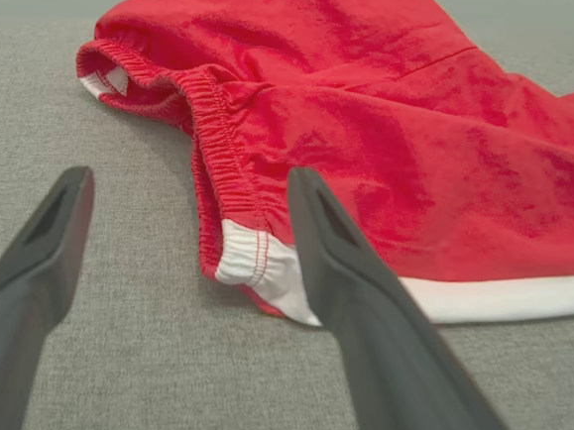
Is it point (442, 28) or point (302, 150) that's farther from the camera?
Point (442, 28)
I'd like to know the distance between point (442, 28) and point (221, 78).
About 13.2 cm
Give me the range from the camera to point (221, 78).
About 22.7 cm
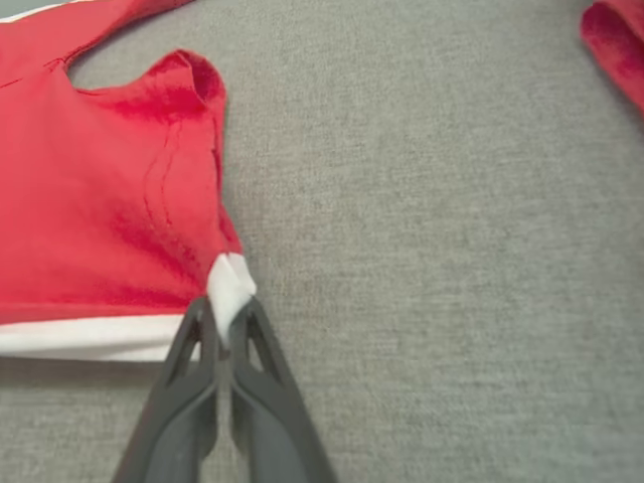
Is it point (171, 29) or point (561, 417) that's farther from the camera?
Point (171, 29)
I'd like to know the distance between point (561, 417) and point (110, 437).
About 10.4 cm
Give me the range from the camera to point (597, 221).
About 15.0 cm
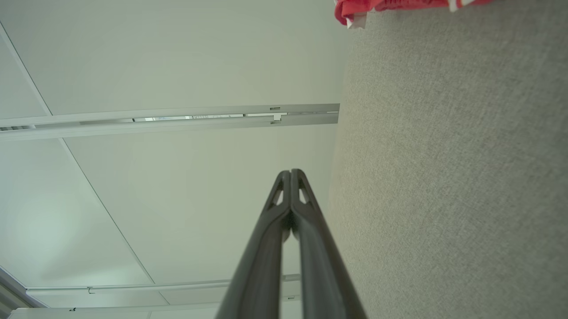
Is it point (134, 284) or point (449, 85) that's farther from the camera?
Point (134, 284)
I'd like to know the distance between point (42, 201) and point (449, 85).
About 126.2 cm
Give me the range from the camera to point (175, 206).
About 87.3 cm
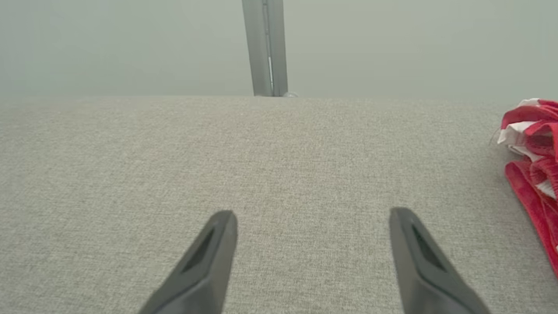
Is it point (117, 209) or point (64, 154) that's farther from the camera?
Point (64, 154)
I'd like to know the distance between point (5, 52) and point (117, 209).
About 79.9 cm
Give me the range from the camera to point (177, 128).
About 39.5 cm
